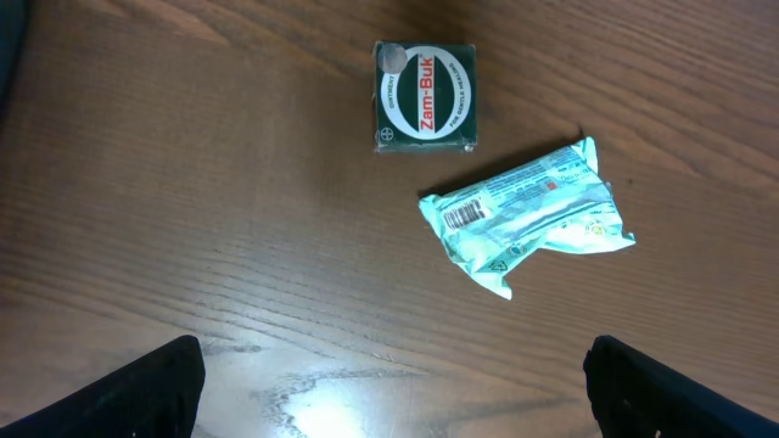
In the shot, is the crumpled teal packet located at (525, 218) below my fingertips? no
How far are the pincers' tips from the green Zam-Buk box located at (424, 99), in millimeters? 180 millimeters
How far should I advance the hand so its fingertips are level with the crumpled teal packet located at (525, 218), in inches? 5.7 inches
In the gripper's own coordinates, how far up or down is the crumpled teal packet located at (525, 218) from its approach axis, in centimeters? 3.2 centimeters down
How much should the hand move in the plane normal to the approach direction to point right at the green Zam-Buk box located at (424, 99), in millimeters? 19 millimeters right, then 33 millimeters up
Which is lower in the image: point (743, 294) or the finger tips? the finger tips
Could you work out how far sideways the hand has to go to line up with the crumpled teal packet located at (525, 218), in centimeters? 8.0 centimeters right
